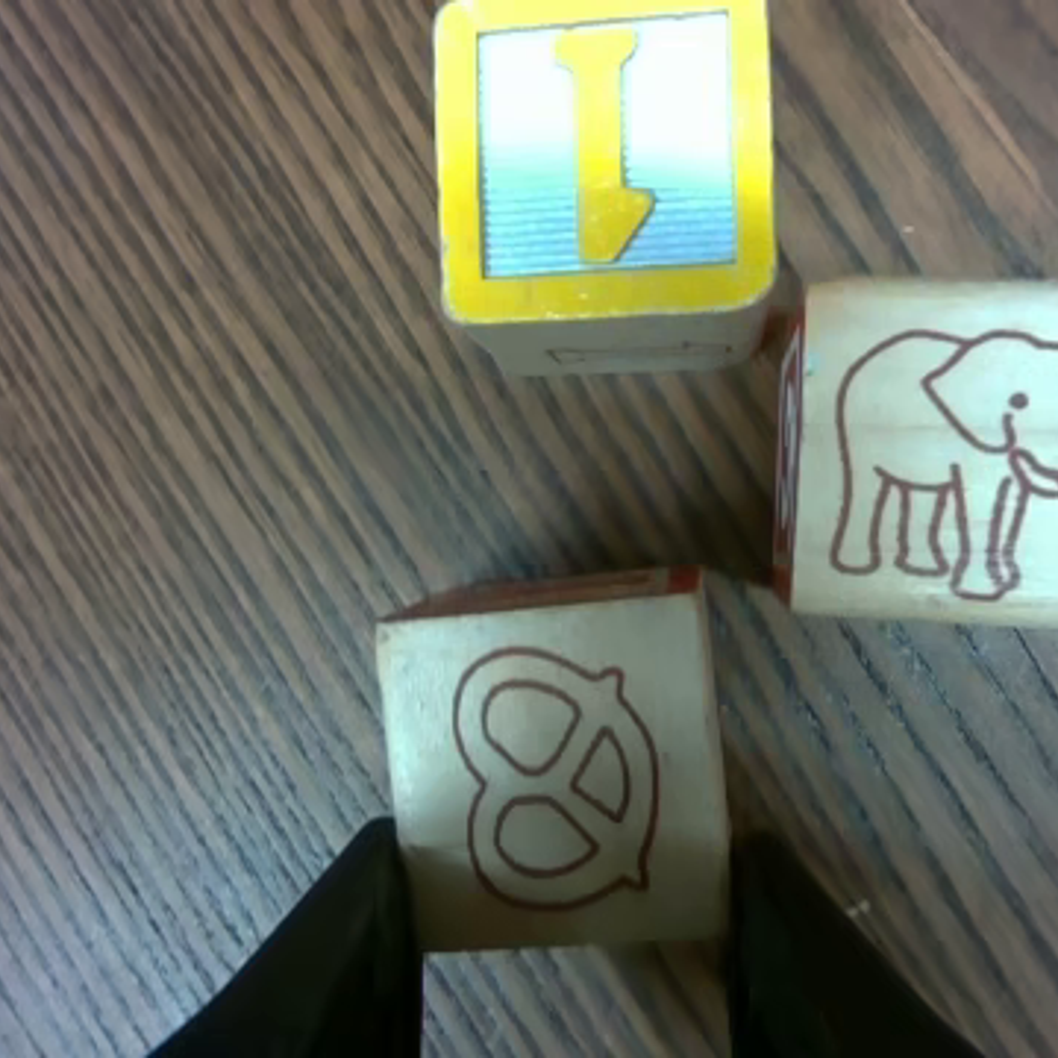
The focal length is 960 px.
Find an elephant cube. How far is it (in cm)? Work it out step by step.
Pixel: (977, 392)
Opposite edges: (964, 621), (981, 287)
Apparent span = sqrt((981 - 964)**2 + (621 - 287)**2) = 334 px
True span ~ 2.8 cm
Depth = focal length * true span / apparent span = 960 * 2.8 / 334 = 8.0 cm
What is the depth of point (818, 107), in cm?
11.1
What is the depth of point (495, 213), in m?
0.084
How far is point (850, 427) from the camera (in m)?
0.080
